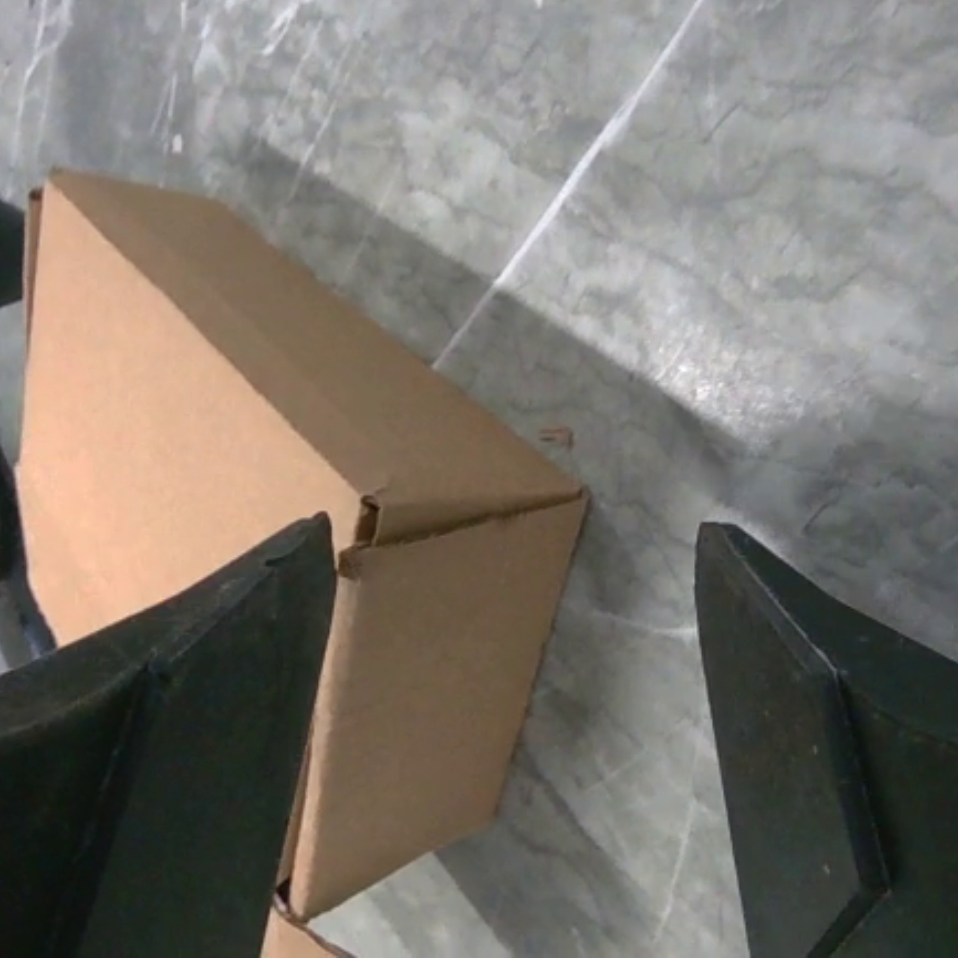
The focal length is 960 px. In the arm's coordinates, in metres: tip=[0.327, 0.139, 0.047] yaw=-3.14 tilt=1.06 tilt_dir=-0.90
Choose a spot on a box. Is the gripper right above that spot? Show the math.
Box: pixel (233, 414)
Where the gripper would land: (669, 510)
Error right in the image ≈ -0.065 m
Error up in the image ≈ 0.016 m
Image right, in the arm's axes = (cos(yaw), sin(yaw)) = (cos(-3.14), sin(-3.14)) = (-1.000, -0.002)
Image up, in the arm's axes = (-sin(yaw), cos(yaw)) = (0.002, -1.000)
Move = error right · image right + error up · image up = -0.065 · (-1.000, -0.002) + 0.016 · (0.002, -1.000) = (0.065, -0.016) m
Target = tip + move = (0.327, 0.139) + (0.065, -0.016) = (0.392, 0.123) m
Length of the move = √(0.065² + (-0.016)²) = 0.067 m
Lined up (within 0.02 m)? 0.067 ≥ 0.02, so no
